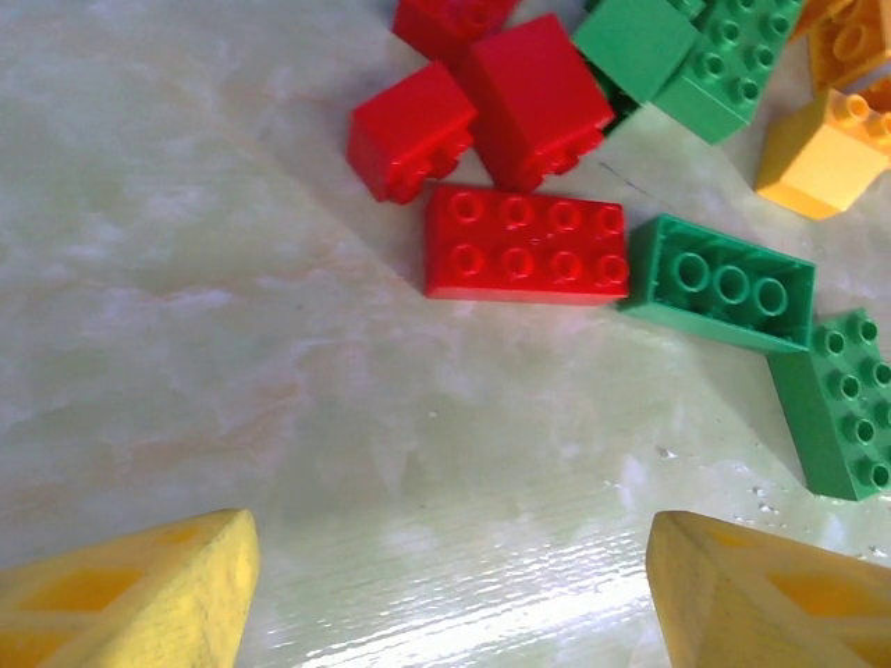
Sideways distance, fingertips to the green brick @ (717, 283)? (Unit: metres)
For the green brick @ (717, 283): 0.09 m right.
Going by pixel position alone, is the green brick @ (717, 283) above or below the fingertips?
The green brick @ (717, 283) appears above the fingertips in the shot.
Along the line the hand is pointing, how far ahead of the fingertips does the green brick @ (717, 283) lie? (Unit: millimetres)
About 100 mm along the axis.
